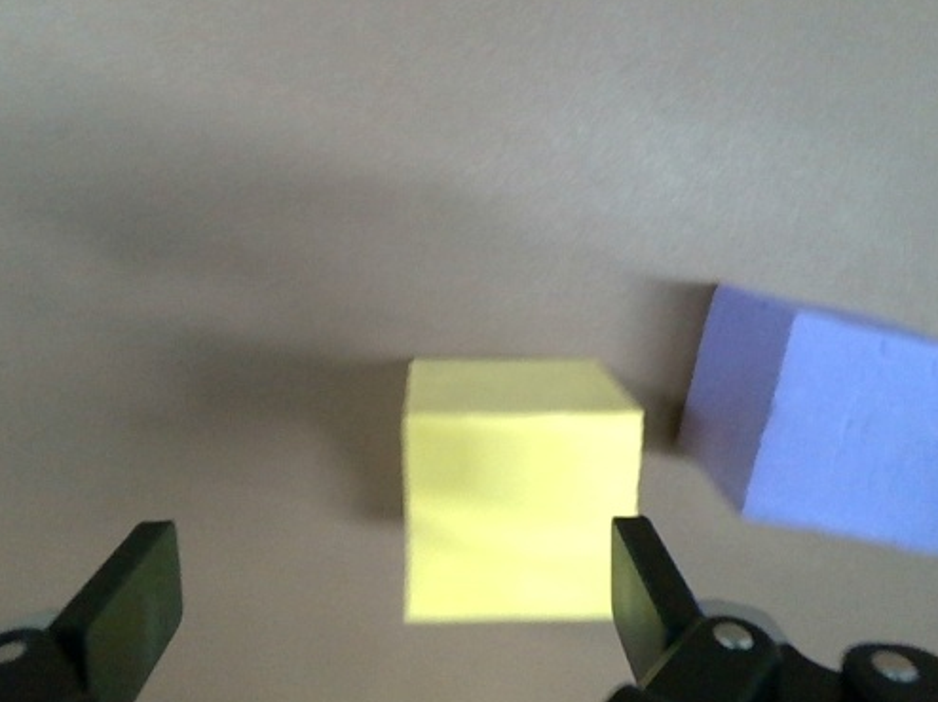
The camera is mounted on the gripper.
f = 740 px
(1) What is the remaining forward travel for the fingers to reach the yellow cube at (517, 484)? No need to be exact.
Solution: approximately 3 centimetres
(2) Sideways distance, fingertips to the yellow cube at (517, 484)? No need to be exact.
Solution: 3 centimetres to the right
